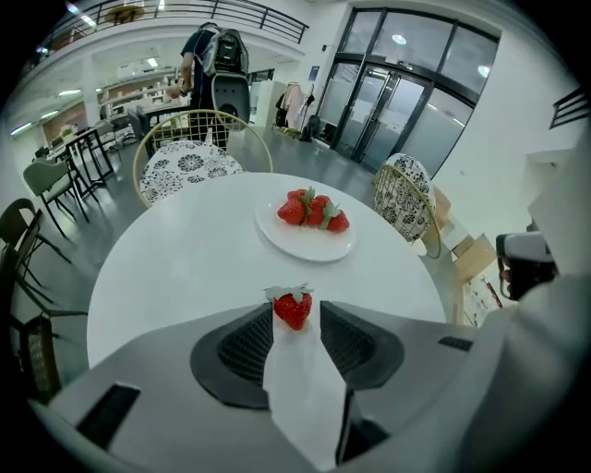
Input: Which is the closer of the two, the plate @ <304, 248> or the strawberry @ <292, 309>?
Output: In the depth comparison of the plate @ <304, 248> and the strawberry @ <292, 309>, the closer one is the strawberry.
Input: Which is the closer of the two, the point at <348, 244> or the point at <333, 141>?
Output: In the depth comparison of the point at <348, 244> and the point at <333, 141>, the closer one is the point at <348, 244>.
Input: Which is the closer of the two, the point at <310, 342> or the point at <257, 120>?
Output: In the depth comparison of the point at <310, 342> and the point at <257, 120>, the closer one is the point at <310, 342>.
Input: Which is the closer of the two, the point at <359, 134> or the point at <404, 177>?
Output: In the depth comparison of the point at <359, 134> and the point at <404, 177>, the closer one is the point at <404, 177>.
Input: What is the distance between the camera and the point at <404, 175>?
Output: From the viewpoint of this photo, the point at <404, 175> is 0.426 m away.
